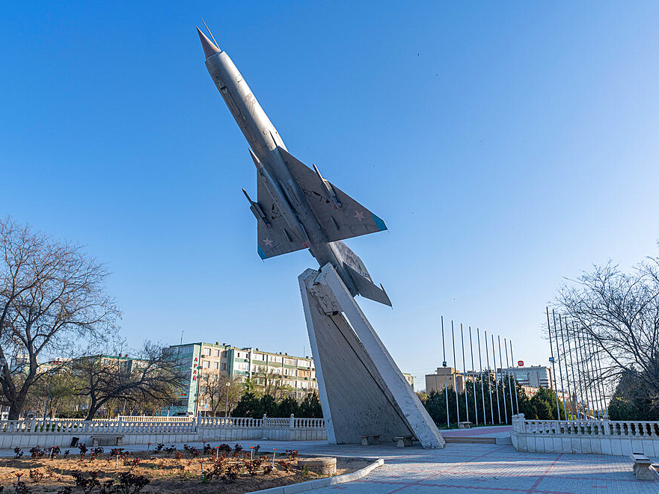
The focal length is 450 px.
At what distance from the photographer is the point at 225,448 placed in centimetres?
1483

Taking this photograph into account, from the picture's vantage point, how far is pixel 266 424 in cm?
2661

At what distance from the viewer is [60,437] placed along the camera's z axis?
18.6m

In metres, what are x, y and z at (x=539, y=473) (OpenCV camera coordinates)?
(5.36, 5.78, 11.73)

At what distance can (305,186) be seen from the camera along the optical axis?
2059 cm

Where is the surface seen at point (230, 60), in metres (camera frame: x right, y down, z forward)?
(-4.09, -7.64, 18.49)

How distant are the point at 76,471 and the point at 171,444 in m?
12.3

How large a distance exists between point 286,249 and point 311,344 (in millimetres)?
5444

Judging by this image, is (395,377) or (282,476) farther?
(395,377)

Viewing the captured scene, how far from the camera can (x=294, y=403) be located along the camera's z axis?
31211 millimetres

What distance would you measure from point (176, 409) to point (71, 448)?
204ft

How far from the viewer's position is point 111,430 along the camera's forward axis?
20126mm

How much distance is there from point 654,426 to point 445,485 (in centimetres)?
1211

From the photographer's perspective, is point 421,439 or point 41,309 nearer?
point 421,439

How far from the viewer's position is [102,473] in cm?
1030

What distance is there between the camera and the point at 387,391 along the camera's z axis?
20.2m

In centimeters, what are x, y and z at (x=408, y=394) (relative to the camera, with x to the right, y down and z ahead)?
(308, 579, 1792)

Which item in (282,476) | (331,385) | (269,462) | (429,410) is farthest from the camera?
(429,410)

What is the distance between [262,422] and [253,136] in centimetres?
1680

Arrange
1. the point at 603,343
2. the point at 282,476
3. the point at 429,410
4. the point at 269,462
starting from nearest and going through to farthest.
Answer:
the point at 282,476 < the point at 269,462 < the point at 603,343 < the point at 429,410

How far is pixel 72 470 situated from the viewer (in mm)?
10747

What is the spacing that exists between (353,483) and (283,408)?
853 inches

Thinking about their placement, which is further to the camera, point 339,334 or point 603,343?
point 339,334
